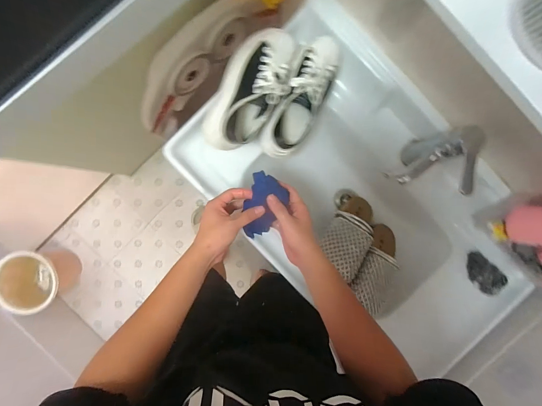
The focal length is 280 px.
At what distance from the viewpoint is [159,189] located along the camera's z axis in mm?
1427

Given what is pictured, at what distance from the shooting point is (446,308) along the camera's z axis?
26.86 inches

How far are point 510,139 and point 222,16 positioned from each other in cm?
61.1

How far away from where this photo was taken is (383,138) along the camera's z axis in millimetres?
706

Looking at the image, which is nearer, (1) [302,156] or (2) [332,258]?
(2) [332,258]

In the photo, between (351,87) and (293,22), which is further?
(351,87)

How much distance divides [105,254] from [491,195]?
5.086 feet

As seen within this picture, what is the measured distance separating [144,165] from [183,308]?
1.133m

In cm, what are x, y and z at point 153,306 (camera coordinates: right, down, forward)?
(-17.2, 15.2, 40.9)

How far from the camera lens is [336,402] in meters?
0.322

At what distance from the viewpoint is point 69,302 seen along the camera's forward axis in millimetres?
1443

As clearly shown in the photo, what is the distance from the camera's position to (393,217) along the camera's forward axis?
0.742 metres

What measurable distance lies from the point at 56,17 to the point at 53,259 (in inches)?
54.26

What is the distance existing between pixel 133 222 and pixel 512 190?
1.463 meters

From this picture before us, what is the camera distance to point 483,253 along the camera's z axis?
0.671m

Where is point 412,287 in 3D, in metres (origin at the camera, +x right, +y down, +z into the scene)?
(0.349, 0.209, 0.711)

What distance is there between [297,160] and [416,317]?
50.1 cm

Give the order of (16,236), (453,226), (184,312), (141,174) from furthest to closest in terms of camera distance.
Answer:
(16,236) > (141,174) > (453,226) > (184,312)

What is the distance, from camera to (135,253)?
1.431m

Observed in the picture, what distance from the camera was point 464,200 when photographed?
26.03 inches

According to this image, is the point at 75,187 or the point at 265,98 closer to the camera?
the point at 265,98

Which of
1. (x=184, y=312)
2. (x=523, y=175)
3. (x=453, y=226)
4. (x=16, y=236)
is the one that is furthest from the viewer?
(x=16, y=236)

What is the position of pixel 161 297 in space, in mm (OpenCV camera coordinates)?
(-163, 141, 418)
